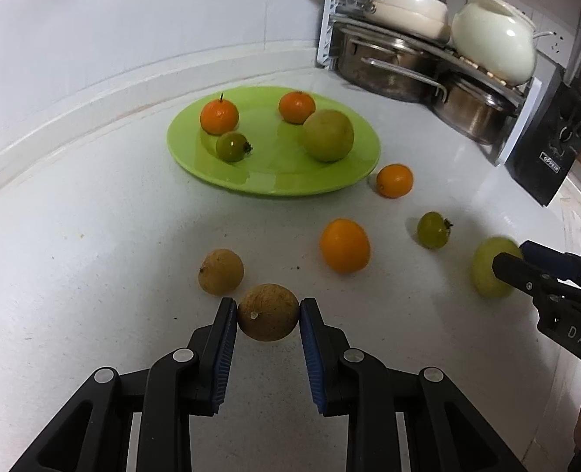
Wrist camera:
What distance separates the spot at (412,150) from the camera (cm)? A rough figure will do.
30 cm

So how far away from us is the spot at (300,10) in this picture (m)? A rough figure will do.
0.37 m

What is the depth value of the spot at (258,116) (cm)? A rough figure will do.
30 cm

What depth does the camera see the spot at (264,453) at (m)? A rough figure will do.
0.10 m

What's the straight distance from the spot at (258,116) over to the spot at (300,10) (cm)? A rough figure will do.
30 cm

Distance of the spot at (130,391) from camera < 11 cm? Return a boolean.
True

